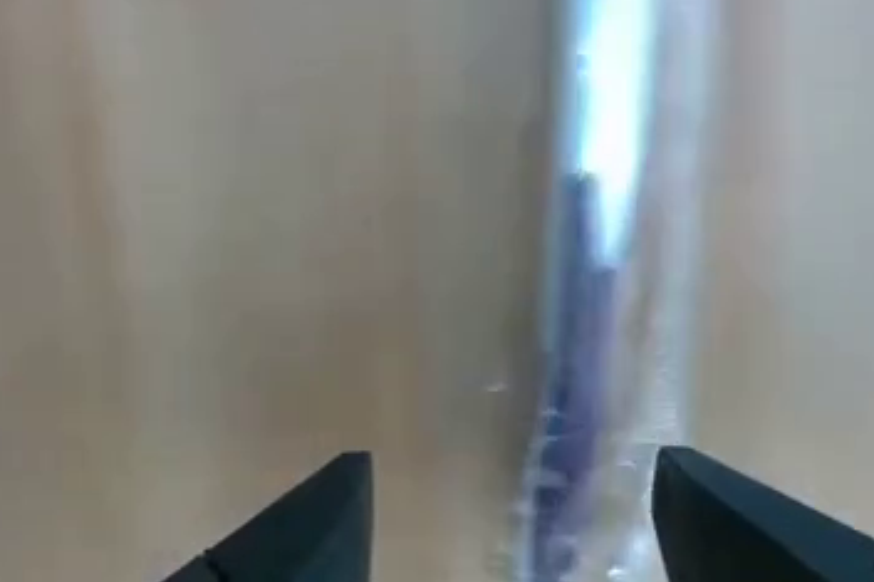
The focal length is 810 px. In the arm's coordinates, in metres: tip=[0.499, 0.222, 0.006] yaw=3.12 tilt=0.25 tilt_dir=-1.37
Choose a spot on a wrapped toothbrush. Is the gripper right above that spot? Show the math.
Wrapped toothbrush: at (570, 387)
Spot straight below the gripper: (531, 487)
Gap right in the picture ≈ 0.005 m
Gap up in the picture ≈ 0.014 m
Picture right, in the arm's axes = (cos(yaw), sin(yaw)) = (cos(3.12), sin(3.12)) = (-1.000, 0.022)
Picture up, in the arm's axes = (-sin(yaw), cos(yaw)) = (-0.022, -1.000)
Move = gap right × picture right + gap up × picture up = 0.005 × (-1.000, 0.022) + 0.014 × (-0.022, -1.000) = (-0.005, -0.014) m
New position = tip + move = (0.499, 0.222) + (-0.005, -0.014) = (0.494, 0.208) m
Distance to move = √((-0.005)² + (-0.014)²) = 0.015 m
Lined up (within 0.02 m)? 0.015 < 0.02, so yes
